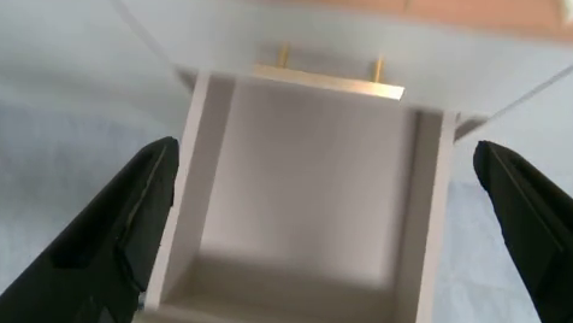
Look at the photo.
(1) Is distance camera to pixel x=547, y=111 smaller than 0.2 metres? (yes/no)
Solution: no
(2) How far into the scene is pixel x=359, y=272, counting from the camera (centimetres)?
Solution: It's about 60.5 centimetres away.
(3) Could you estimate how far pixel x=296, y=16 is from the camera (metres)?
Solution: Looks like 0.297 metres.
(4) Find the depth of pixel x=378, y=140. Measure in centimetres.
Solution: Around 63.7 centimetres.
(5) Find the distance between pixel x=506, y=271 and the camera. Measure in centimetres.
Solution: 93.9 centimetres from the camera.
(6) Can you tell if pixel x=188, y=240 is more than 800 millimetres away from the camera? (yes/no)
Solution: no
